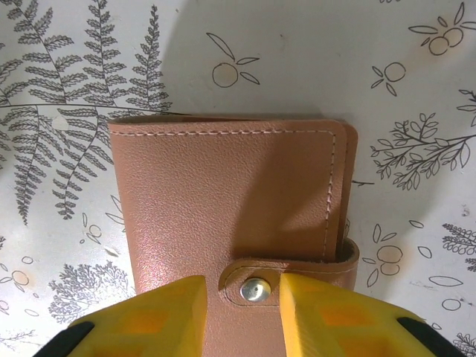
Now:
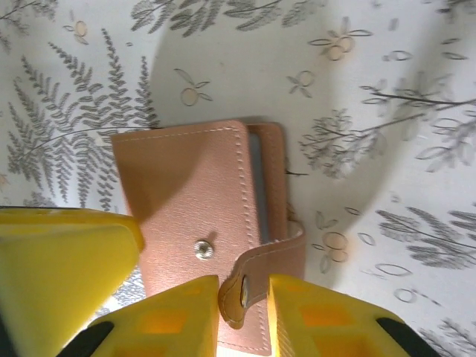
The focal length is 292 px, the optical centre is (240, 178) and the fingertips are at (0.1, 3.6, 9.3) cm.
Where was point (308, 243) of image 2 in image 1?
[360, 258]
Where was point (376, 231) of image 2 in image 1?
[437, 244]
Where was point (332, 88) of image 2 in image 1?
[425, 87]
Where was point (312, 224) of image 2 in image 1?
[368, 237]
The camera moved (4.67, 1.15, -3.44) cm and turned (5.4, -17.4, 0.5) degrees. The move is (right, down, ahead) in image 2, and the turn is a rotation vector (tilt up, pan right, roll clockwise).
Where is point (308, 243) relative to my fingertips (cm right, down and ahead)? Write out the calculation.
In image 1: (360, 258)
Lens distortion: small
Corrected for the turn = (360, 258) rotated by (-5.4, 17.4, -0.5) degrees = (491, 307)
Disparity in x = 491 - 308 = 183 px
Pixels from centre = 491 - 240 = 251 px
Depth = (focal length * move right - pixels from centre * move ahead) / disparity = (292 * 4.67 - 251 * (-3.44)) / 183 = (1363.64 - (-863.44)) / 183 = 2227.08 / 183 = 12.2 cm
Right of the camera = (x - centre x) * depth / focal length = (308 - 240) * 12.2 / 292 = 2.8 cm
Down from the camera = (y - centre y) * depth / focal length = (243 - 178) * 12.2 / 292 = 2.7 cm
From the fingertips = (right, down, depth) - fingertips = (2.8, 2.7, 12.2) - (0.1, 3.6, 9.3) = (2.7, -0.9, 2.9) cm
Is that point where the fingertips would close? no
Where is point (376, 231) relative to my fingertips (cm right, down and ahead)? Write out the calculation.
In image 1: (437, 244)
Lens distortion: small
Corrected for the turn = (437, 244) rotated by (-5.4, 17.4, -0.5) degrees = (618, 299)
Disparity in x = 618 - 376 = 242 px
Pixels from centre = 618 - 240 = 378 px
Depth = (focal length * move right - pixels from centre * move ahead) / disparity = (292 * 4.67 - 378 * (-3.44)) / 242 = (1363.64 - (-1300.32)) / 242 = 2663.96 / 242 = 11.0 cm
Right of the camera = (x - centre x) * depth / focal length = (376 - 240) * 11.0 / 292 = 5.1 cm
Down from the camera = (y - centre y) * depth / focal length = (231 - 178) * 11.0 / 292 = 2.0 cm
From the fingertips = (right, down, depth) - fingertips = (5.1, 2.0, 11.0) - (0.1, 3.6, 9.3) = (5.0, -1.6, 1.7) cm
Is that point where the fingertips would close? no
